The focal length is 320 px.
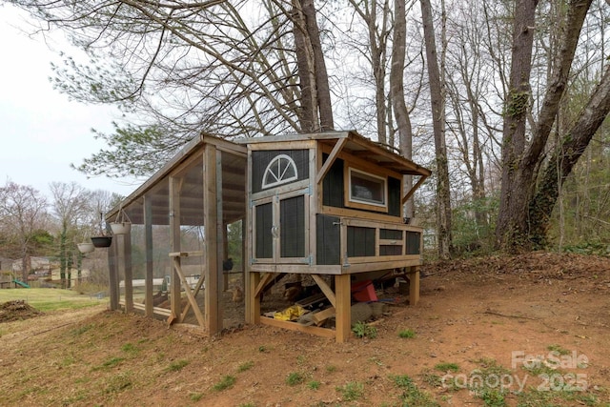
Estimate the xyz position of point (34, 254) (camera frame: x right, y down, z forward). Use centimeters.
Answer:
(-2364, 442, 2798)

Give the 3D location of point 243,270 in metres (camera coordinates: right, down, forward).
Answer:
(-0.98, 1.06, 5.09)

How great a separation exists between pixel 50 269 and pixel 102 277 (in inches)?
1075

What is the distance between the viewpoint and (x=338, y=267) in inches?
147

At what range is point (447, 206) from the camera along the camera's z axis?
27.3 ft

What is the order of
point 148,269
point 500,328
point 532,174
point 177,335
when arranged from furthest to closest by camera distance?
1. point 532,174
2. point 148,269
3. point 177,335
4. point 500,328

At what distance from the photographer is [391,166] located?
5.36 m

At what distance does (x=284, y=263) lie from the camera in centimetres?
427

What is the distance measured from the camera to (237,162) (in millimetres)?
4980

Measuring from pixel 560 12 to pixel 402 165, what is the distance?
5.11m

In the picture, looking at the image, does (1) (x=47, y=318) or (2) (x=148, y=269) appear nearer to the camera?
(2) (x=148, y=269)

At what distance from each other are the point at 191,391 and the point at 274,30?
24.6ft

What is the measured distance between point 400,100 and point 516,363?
24.6 ft

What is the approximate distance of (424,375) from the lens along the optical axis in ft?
9.00

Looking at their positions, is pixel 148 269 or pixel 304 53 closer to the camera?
pixel 148 269

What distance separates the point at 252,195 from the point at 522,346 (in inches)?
146

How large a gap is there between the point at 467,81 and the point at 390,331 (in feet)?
41.5

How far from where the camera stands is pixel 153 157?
288 inches

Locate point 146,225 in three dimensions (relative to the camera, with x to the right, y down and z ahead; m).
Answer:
(-2.94, 0.41, 5.92)

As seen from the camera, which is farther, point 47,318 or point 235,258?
point 47,318

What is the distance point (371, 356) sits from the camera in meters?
3.22

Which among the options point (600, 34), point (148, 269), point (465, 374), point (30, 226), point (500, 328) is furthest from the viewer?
point (30, 226)

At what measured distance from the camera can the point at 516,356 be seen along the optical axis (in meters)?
2.92
